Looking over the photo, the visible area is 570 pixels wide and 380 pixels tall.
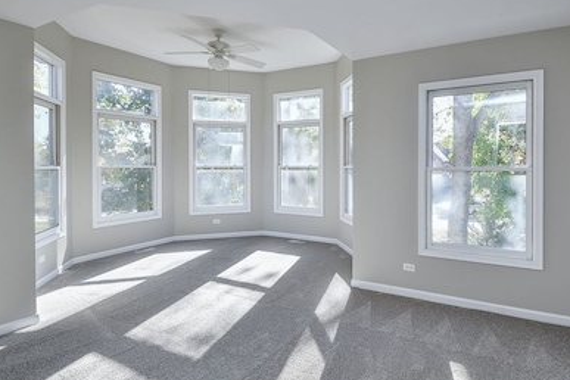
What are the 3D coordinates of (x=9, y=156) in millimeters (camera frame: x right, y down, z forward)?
(-2188, -277, 3339)

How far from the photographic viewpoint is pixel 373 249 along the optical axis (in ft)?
13.5

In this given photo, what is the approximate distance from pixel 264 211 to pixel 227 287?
2852 millimetres

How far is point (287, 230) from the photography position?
6.75 m

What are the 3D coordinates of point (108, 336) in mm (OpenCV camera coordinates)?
(-1348, 1138, 3204)

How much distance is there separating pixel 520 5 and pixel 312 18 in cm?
157

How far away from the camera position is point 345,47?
3.79 m

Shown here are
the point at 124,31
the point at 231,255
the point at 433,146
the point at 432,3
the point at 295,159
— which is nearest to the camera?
the point at 432,3

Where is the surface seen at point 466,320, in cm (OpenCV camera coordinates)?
(161, 114, 324)

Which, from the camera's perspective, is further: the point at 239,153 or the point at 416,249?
the point at 239,153

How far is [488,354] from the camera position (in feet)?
8.73

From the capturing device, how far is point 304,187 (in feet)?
21.6

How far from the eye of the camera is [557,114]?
2.99 m

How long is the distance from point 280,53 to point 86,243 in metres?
3.73

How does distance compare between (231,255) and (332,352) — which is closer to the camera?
(332,352)

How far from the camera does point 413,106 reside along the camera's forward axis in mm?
3745

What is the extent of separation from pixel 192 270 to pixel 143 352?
1986 millimetres

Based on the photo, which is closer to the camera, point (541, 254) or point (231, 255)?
point (541, 254)

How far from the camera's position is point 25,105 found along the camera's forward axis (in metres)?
3.42

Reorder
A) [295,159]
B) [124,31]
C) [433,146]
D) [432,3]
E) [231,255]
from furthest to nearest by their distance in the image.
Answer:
[295,159]
[231,255]
[124,31]
[433,146]
[432,3]

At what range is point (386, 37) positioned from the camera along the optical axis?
341 cm

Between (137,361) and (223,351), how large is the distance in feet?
1.86

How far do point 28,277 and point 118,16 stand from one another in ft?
8.92
